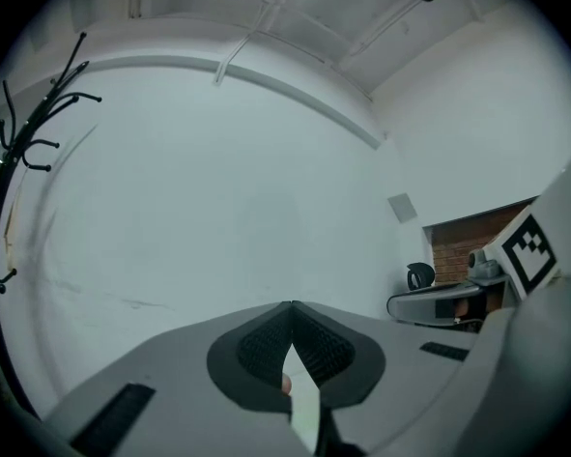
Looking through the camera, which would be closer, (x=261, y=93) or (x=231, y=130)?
(x=231, y=130)

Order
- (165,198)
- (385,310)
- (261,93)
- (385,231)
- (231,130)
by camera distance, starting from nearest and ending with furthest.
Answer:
(165,198) < (231,130) < (261,93) < (385,310) < (385,231)

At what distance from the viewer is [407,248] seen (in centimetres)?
88.1

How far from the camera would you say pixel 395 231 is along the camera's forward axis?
89.7 centimetres

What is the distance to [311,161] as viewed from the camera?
64.9 cm

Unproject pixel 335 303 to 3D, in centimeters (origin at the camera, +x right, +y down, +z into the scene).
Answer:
(20.7, 31.3, 54.9)

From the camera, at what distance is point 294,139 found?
63.3 cm

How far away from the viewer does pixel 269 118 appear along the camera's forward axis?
0.594m

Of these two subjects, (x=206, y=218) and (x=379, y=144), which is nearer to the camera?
(x=206, y=218)

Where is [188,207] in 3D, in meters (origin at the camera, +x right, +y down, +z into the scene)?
(-0.287, -0.063, 0.388)

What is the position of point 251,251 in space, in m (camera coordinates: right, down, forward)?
(-0.106, 0.073, 0.448)

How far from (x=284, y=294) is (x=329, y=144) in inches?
31.49

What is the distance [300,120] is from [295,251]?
2.300 ft

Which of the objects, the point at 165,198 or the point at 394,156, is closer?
the point at 165,198

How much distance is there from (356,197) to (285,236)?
50.3 cm

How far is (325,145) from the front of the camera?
726 millimetres

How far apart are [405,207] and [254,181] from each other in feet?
3.364

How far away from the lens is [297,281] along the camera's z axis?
1.625 ft

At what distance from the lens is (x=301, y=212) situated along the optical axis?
563 millimetres

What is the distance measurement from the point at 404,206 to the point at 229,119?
3.847 ft

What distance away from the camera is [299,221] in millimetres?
550

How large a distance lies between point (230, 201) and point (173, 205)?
174mm

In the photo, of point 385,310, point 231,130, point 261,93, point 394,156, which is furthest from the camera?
point 394,156
